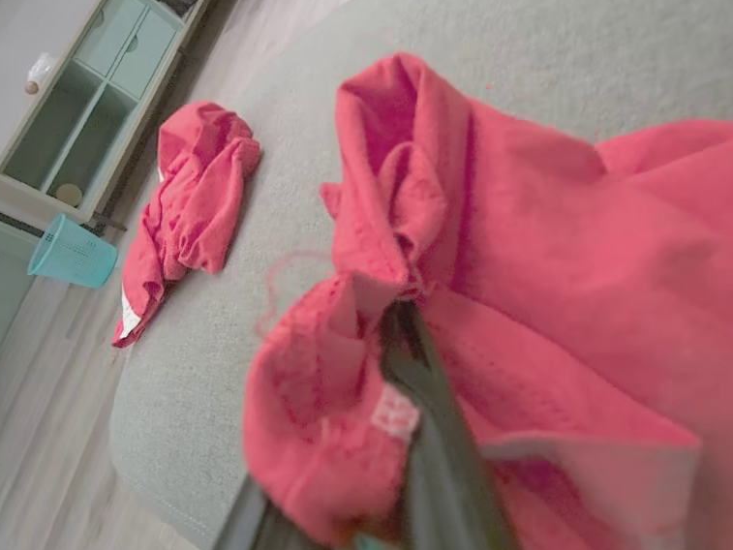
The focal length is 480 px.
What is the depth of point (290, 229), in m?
0.325
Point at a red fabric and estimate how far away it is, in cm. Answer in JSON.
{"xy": [695, 287], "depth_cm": 10.6}
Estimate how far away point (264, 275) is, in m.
0.329
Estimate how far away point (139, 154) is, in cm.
234.5
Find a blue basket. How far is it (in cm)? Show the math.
Pixel: (76, 258)
Edge pixels: (62, 279), (90, 232)
Apparent size = √((90 − 62)² + (279 − 232)²) = 55 px
Physical size ≈ 20.6 cm
Depth = focal length × physical size ÷ apparent size = 480 × 20.6 ÷ 55 = 179.8 cm
